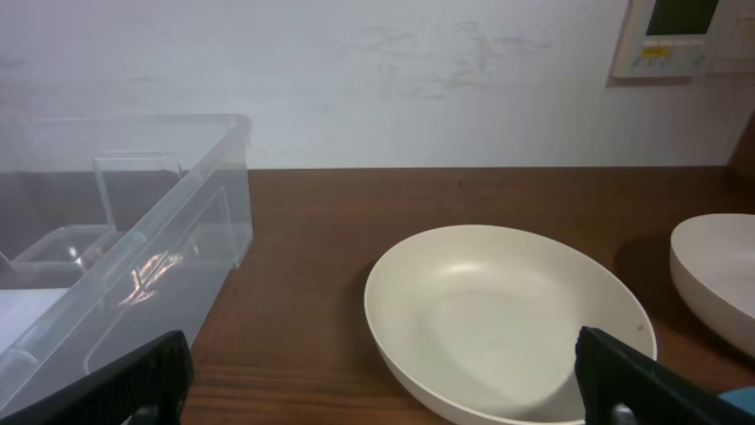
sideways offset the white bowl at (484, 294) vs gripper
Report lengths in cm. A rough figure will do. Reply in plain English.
10 cm right.
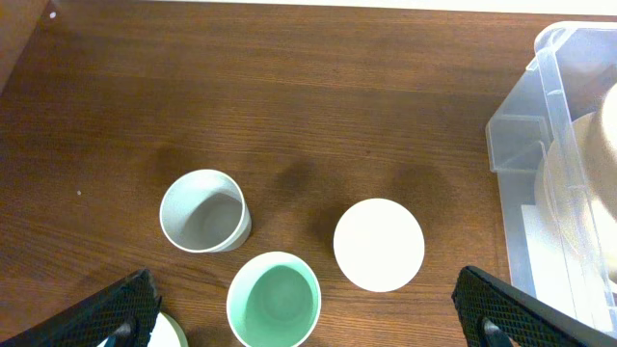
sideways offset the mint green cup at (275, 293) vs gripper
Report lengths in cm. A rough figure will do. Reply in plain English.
4 cm left.
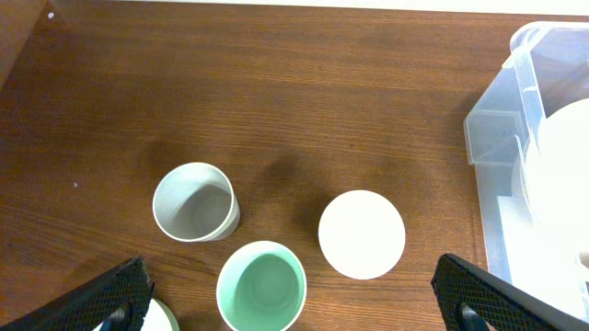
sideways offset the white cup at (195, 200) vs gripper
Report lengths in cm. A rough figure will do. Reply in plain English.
12 cm left.
